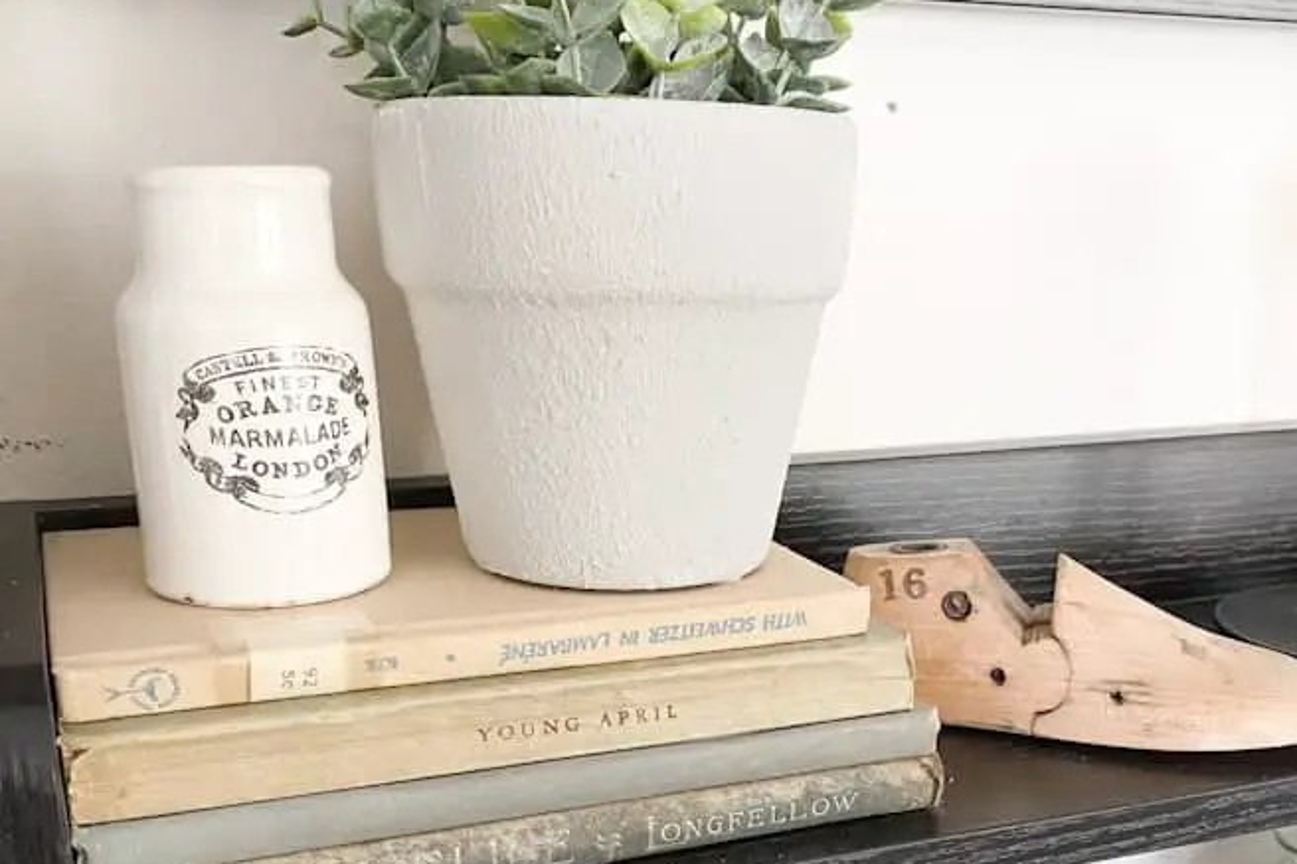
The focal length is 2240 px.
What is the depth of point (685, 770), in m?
0.50
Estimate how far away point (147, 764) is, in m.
0.45
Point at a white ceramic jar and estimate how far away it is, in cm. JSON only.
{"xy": [252, 394], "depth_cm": 48.8}
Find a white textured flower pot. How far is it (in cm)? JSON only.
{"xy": [613, 317], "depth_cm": 49.1}
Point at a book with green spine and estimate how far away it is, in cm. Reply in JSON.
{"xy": [497, 853], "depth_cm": 48.8}
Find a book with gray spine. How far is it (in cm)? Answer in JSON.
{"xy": [489, 795], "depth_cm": 48.4}
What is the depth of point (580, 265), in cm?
48.2
